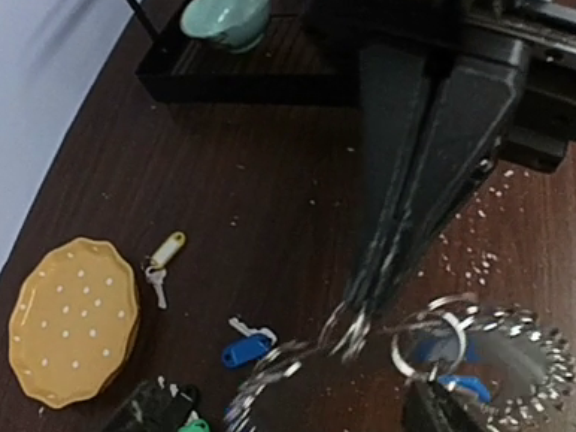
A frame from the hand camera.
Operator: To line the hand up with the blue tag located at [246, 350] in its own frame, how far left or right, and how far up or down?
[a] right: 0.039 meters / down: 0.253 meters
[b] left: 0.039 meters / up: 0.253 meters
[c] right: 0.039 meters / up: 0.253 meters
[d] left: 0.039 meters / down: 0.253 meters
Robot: [d] left: 0.039 meters / down: 0.253 meters
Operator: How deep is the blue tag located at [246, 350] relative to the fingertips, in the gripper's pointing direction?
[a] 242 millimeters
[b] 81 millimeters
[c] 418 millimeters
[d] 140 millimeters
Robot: [a] 242 millimeters
